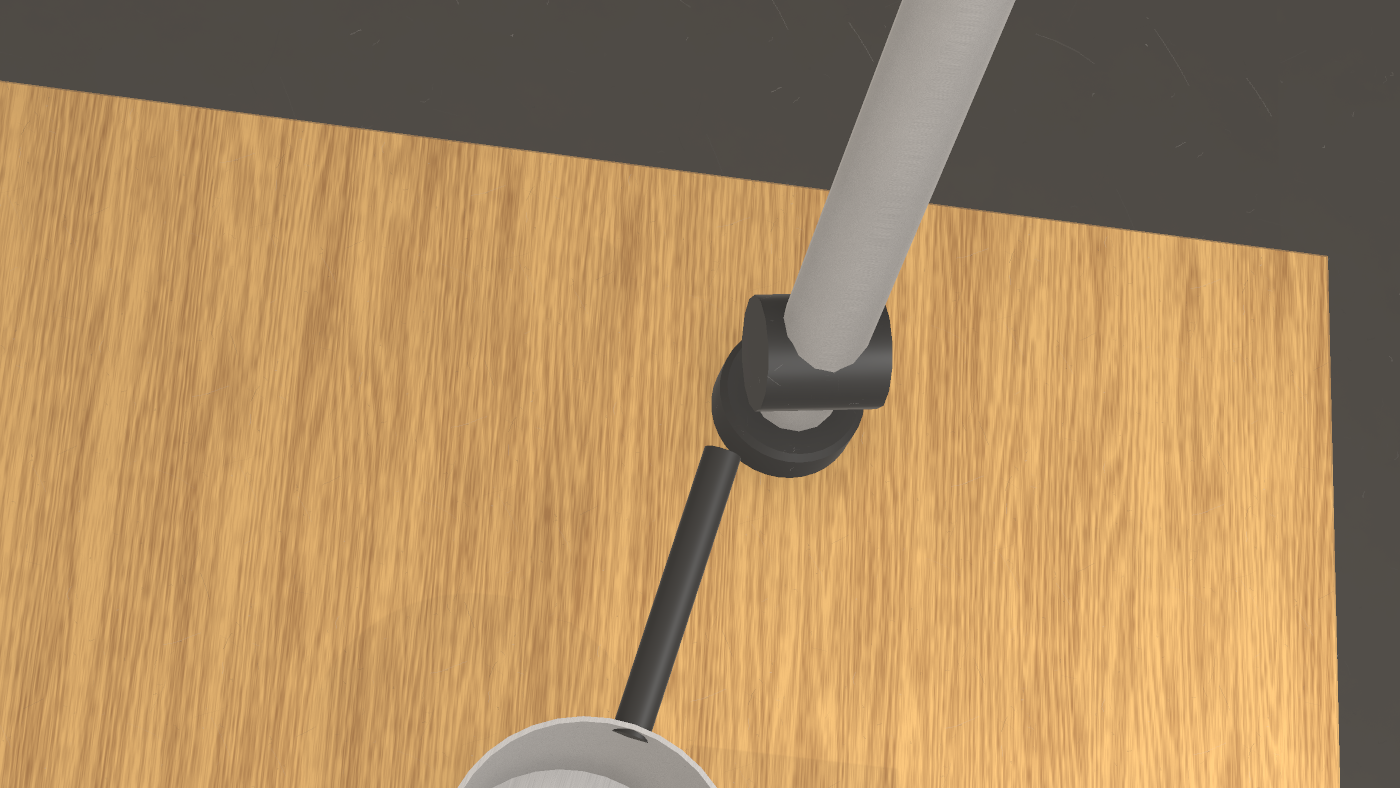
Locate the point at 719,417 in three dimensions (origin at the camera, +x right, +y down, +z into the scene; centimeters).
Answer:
(1.2, 1.4, 203.1)

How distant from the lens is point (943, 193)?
2943 millimetres

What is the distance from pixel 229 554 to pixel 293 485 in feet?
0.19

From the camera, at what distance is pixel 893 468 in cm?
206.0

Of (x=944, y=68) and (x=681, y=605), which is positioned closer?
(x=944, y=68)

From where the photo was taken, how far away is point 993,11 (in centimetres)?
164.6

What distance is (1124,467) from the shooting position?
209.1 centimetres

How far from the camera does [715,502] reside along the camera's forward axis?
1900 millimetres

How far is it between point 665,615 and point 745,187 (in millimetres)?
347

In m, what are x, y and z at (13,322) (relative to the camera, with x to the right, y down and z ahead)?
(-0.407, -0.042, 1.986)

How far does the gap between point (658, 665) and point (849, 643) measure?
17.7 centimetres

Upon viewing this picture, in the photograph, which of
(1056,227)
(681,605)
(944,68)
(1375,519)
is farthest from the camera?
(1375,519)

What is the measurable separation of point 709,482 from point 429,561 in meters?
0.19

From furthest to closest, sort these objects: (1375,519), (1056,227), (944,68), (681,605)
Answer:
(1375,519) → (1056,227) → (681,605) → (944,68)

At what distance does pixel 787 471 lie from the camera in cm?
203.0

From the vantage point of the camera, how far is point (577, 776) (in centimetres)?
194.5

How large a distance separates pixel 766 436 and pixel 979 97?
1036mm

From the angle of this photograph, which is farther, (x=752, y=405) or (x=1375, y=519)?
(x=1375, y=519)

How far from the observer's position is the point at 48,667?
1913 mm

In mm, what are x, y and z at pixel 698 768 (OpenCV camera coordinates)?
(-1, 209, 1865)

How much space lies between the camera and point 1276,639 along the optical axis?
6.781 ft

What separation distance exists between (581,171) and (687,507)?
0.945 ft

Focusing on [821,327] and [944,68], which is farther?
[821,327]
